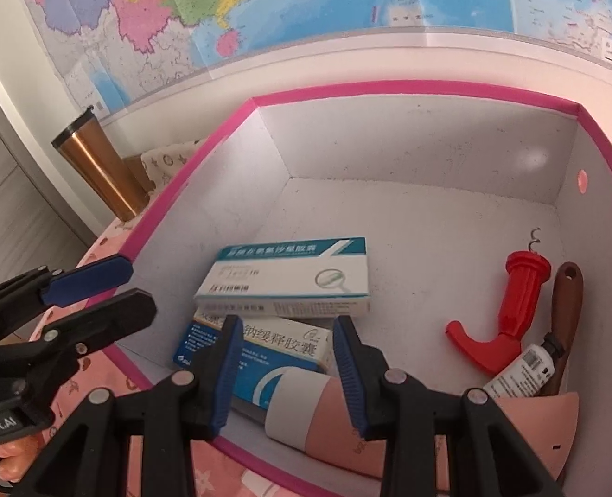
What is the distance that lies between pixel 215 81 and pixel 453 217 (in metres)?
0.299

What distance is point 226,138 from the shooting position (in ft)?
0.723

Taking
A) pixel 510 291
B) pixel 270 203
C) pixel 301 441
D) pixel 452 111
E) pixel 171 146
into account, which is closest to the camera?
pixel 301 441

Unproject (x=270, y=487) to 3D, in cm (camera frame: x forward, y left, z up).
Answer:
(11.1, 1.6, -12.7)

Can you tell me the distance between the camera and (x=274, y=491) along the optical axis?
0.109m

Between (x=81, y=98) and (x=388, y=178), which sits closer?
(x=388, y=178)

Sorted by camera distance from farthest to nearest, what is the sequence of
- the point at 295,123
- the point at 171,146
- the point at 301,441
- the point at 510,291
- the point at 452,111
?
the point at 171,146
the point at 295,123
the point at 452,111
the point at 510,291
the point at 301,441

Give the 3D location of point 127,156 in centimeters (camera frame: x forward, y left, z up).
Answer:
(51.3, 38.8, 20.6)

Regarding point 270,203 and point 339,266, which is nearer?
point 339,266

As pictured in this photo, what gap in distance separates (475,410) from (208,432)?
73 millimetres

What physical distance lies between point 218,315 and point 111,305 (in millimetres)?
107

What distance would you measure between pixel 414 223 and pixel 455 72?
0.453 feet

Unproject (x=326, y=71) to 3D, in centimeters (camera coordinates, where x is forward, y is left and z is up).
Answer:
(23.2, -2.2, 16.7)

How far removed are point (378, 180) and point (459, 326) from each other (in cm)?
16.6

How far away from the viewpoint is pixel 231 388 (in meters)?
0.084

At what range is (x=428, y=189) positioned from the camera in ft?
0.805

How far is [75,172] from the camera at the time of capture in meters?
0.837

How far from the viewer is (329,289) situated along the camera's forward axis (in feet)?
0.567

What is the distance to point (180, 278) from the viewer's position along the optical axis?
20.0 cm

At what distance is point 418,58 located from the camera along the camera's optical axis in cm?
18.5

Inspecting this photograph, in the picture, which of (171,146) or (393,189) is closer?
(393,189)

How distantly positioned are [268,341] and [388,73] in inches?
9.34

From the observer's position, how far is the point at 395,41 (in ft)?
0.595
